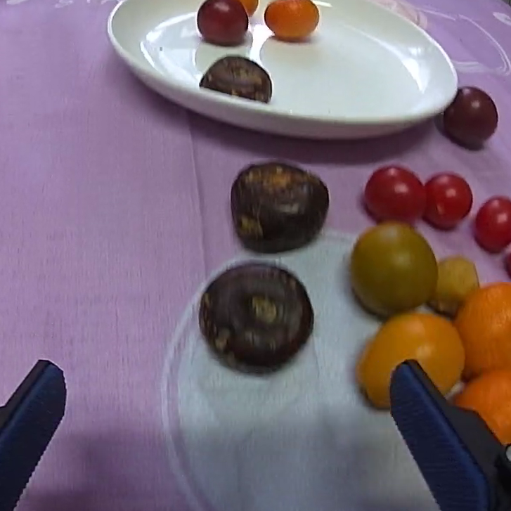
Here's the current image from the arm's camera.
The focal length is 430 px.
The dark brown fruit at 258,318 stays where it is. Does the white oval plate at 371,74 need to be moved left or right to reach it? left
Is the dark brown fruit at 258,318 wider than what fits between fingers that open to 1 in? yep
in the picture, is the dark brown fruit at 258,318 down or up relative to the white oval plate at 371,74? down
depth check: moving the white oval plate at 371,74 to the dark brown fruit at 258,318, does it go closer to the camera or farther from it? closer
